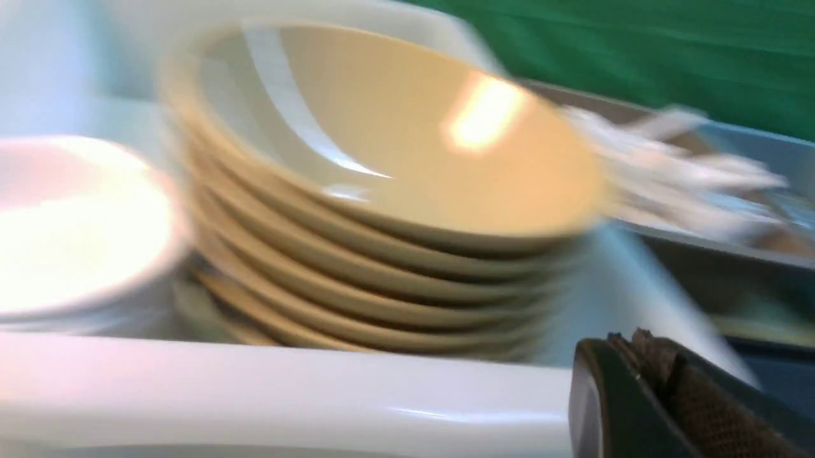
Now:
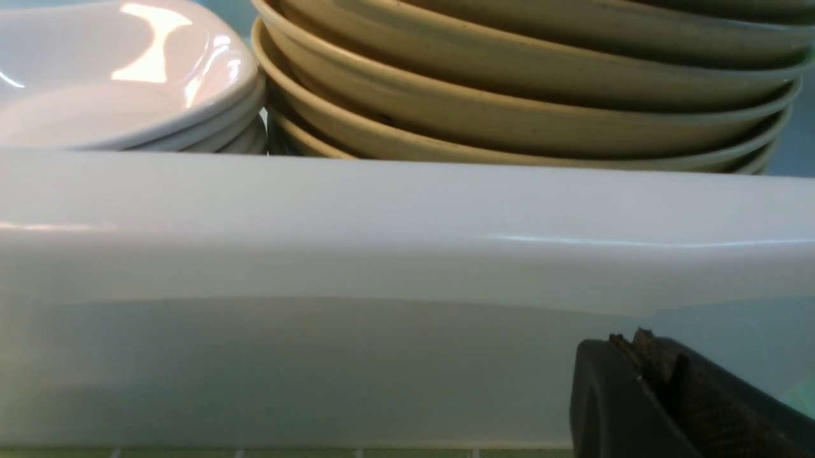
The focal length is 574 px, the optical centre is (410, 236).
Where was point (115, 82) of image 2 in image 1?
[67, 212]
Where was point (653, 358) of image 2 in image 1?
on the gripper
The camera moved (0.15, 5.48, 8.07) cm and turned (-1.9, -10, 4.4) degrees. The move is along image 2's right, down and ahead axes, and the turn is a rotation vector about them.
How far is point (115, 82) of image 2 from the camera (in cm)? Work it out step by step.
Same point in image 1: (67, 212)
Lens distortion: small
With the camera's turn undone = (67, 212) rotated by (1.9, 10, -4.4) degrees = (189, 216)
Shift in y = 216 - 82 = 134 px
Pixels from centre = 216 - 236 = -20 px
Depth = (focal length * move down - pixels from centre * move ahead) / shift = (574 * 5.48 - (-20) * 8.07) / 134 = (3145.52 - (-161.4)) / 134 = 3306.92 / 134 = 24.7 cm
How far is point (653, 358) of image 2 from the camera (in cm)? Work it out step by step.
Same point in image 1: it moves with the camera, so can't triangulate
Estimated depth ~ 10.4 cm
